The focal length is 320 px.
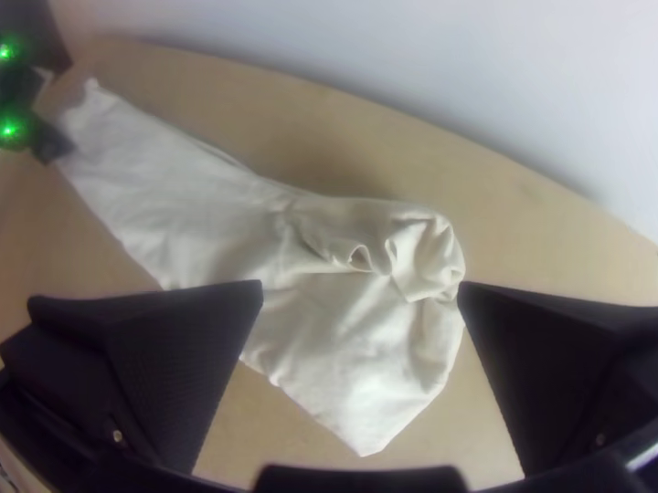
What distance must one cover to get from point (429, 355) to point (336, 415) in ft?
0.283

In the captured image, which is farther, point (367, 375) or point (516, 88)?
point (516, 88)

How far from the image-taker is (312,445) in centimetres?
22.1

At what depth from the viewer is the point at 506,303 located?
72 mm

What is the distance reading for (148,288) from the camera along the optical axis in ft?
0.876

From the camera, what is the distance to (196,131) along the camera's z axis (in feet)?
1.144

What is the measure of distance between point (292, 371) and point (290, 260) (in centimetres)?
8.8

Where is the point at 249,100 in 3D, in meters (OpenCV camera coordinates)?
(-0.109, -0.186, 0.370)

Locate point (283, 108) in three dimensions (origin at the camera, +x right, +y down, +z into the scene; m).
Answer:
(-0.060, -0.172, 0.365)

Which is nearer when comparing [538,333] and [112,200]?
[538,333]

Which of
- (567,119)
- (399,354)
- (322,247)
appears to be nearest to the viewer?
(399,354)

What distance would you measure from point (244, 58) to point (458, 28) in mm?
413

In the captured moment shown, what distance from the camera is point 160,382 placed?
0.193 feet

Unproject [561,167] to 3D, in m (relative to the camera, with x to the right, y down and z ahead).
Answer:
(0.393, -0.125, 0.414)

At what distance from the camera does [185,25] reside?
0.504m

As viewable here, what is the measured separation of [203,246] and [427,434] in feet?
0.863

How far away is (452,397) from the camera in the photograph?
0.237 meters

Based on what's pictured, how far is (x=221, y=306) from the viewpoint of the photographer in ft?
0.277

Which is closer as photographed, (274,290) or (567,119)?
(274,290)

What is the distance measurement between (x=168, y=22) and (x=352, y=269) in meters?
0.707

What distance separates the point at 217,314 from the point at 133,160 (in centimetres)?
34.5

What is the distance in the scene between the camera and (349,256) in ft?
0.786

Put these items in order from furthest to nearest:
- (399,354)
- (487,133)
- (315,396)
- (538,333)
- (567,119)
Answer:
(487,133)
(567,119)
(399,354)
(315,396)
(538,333)
